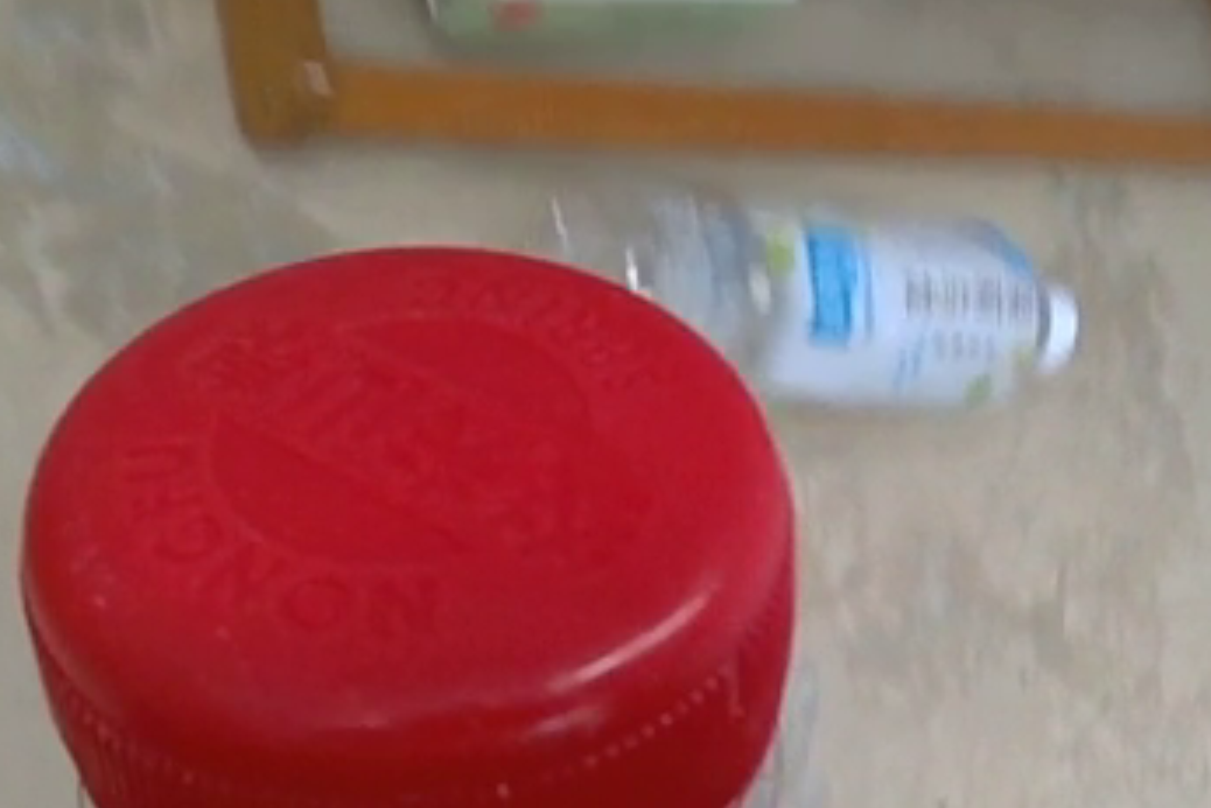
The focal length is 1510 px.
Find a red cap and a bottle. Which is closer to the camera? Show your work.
Red cap: pixel (414, 491), depth: about 8.2 cm
Bottle: pixel (866, 309), depth: about 45.6 cm
Depths: 8.2 < 45.6
Closer: red cap
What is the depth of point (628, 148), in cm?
48.9
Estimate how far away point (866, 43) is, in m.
0.55
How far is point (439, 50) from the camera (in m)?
0.44
